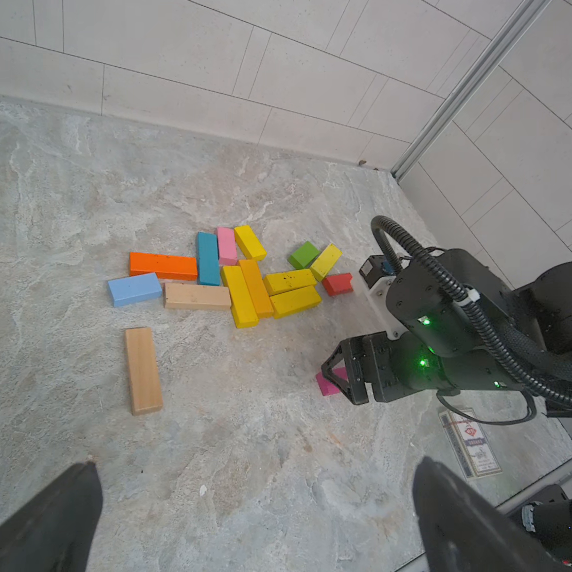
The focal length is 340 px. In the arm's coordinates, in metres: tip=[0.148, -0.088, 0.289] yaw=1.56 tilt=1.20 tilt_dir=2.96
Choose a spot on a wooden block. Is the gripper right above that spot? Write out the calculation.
Wooden block: pixel (144, 377)
Spot straight below the gripper: (130, 549)
Gap right in the picture ≈ -0.018 m, after correcting for the viewing angle (in raw pixels, the point is right of the landing spot)
Gap up in the picture ≈ 0.136 m
Picture right, in the arm's axes = (cos(yaw), sin(yaw)) = (cos(1.56), sin(1.56)) = (0.011, 1.000)
Picture up, in the arm's axes = (-sin(yaw), cos(yaw)) = (-1.000, 0.011)
Move = gap right * picture right + gap up * picture up = -0.018 * (0.011, 1.000) + 0.136 * (-1.000, 0.011) = (-0.136, -0.017) m
Target = tip + move = (0.148, -0.088) + (-0.136, -0.017) = (0.012, -0.105) m
Distance to move = sqrt((-0.136)^2 + (-0.017)^2) = 0.137 m
Lined up (within 0.02 m)? 0.137 >= 0.02, so no
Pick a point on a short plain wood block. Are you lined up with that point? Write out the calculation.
Short plain wood block: pixel (182, 296)
Spot straight below the gripper: (130, 549)
Gap right in the picture ≈ 0.006 m
Gap up in the picture ≈ 0.243 m
Picture right, in the arm's axes = (cos(yaw), sin(yaw)) = (cos(1.56), sin(1.56)) = (0.011, 1.000)
Picture up, in the arm's axes = (-sin(yaw), cos(yaw)) = (-1.000, 0.011)
Move = gap right * picture right + gap up * picture up = 0.006 * (0.011, 1.000) + 0.243 * (-1.000, 0.011) = (-0.243, 0.009) m
Target = tip + move = (0.148, -0.088) + (-0.243, 0.009) = (-0.095, -0.079) m
Distance to move = sqrt((-0.243)^2 + 0.009^2) = 0.243 m
Lined up (within 0.02 m)? 0.243 >= 0.02, so no
